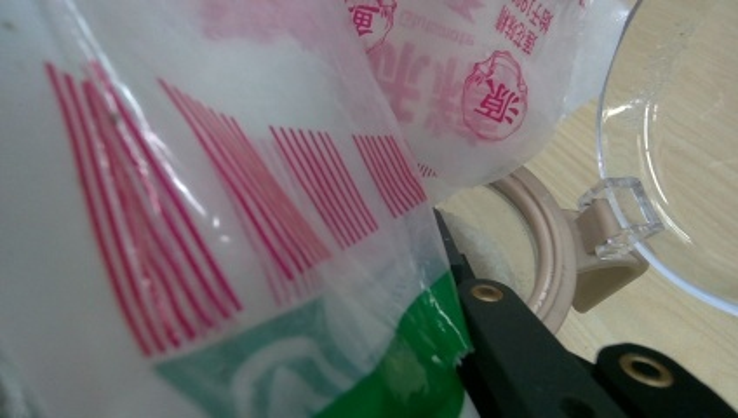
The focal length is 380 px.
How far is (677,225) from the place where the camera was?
209mm

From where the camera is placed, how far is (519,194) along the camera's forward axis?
107 mm

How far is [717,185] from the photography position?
8.67 inches

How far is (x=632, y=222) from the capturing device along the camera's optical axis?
98mm

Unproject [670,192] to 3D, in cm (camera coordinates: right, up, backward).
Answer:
(17.7, 0.9, -22.0)

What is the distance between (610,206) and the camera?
0.10m

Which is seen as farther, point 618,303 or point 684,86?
point 684,86

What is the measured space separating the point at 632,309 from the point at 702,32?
0.24 meters

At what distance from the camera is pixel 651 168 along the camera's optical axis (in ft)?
0.75

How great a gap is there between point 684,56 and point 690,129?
0.07 m

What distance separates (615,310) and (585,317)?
1.6cm

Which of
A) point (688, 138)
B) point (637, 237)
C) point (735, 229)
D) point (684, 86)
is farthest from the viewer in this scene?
point (684, 86)

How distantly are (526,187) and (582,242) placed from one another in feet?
0.07

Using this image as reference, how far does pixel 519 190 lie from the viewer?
10.8cm

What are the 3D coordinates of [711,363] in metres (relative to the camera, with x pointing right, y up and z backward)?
(0.159, -0.072, -0.175)

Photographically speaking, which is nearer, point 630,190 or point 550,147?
point 630,190

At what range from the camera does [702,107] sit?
25.0 centimetres

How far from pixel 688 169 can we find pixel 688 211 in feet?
0.10

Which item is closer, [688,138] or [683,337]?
[683,337]

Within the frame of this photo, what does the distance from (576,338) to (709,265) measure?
0.280ft

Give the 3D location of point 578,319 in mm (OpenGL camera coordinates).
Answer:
(105, -56, -188)

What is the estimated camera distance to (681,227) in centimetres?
20.9

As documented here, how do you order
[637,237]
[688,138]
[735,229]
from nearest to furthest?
[637,237] → [735,229] → [688,138]
